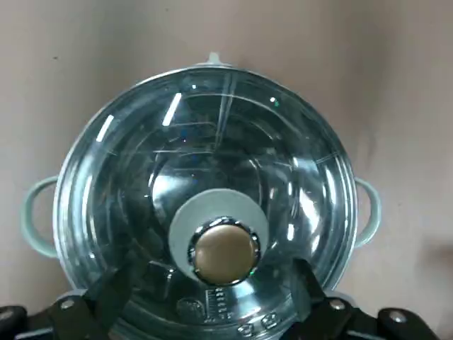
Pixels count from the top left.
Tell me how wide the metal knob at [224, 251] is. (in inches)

Approx. 1.6 inches.

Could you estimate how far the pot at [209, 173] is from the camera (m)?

Approx. 0.228 metres.

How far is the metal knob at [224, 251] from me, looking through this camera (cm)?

Approx. 16.2 centimetres.

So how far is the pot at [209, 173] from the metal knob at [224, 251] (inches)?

Approx. 3.2 inches.

